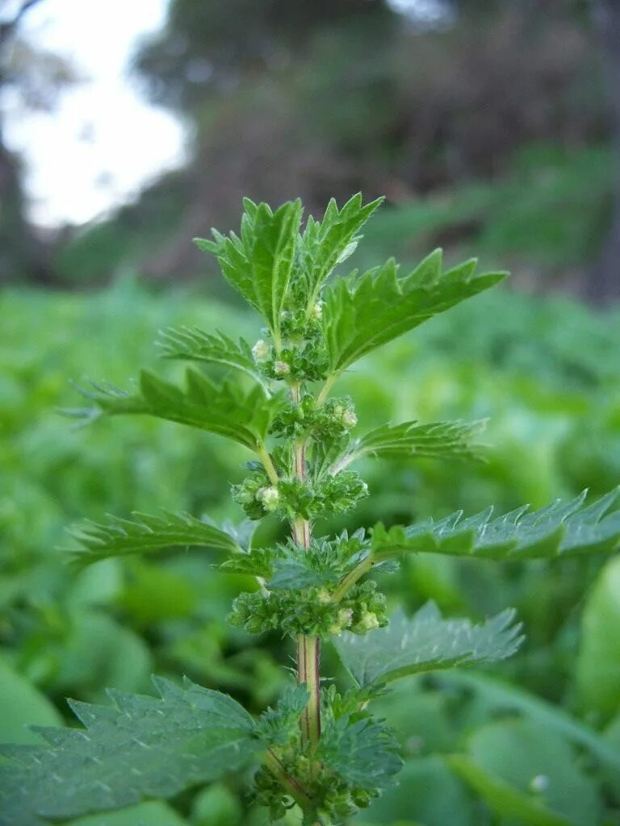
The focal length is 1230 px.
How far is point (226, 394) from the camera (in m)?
0.186
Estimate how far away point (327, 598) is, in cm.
20.6
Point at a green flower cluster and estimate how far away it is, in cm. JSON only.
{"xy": [311, 611], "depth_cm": 20.5}
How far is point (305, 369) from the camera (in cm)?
21.0
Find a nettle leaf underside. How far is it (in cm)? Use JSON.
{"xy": [193, 406], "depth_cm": 18.6}
